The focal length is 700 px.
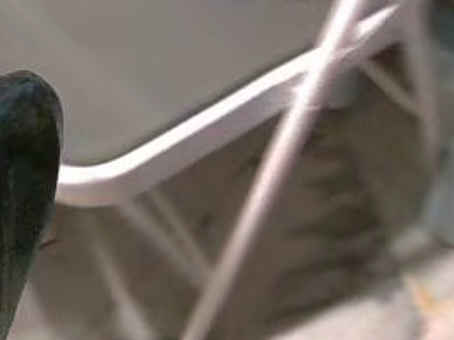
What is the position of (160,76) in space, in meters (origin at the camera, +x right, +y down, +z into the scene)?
(-0.053, -0.076, 0.548)

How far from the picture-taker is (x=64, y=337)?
887mm

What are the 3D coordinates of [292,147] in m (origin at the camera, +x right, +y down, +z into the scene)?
(0.054, -0.020, 0.580)

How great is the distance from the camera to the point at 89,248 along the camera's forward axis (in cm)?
93.6

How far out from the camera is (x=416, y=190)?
0.903m

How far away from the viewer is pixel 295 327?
33.45 inches

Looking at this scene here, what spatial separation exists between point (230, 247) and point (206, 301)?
90 millimetres

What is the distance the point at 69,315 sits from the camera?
898 mm

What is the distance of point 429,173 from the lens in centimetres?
90.9

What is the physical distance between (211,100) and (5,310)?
1.472 ft

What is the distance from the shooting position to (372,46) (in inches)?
21.38

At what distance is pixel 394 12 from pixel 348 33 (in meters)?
0.054

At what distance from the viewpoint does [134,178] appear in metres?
0.520

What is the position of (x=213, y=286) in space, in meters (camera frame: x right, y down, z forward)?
(-0.014, 0.114, 0.717)

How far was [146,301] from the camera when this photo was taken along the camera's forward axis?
2.921 feet

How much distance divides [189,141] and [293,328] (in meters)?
0.398

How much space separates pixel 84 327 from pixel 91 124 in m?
0.426
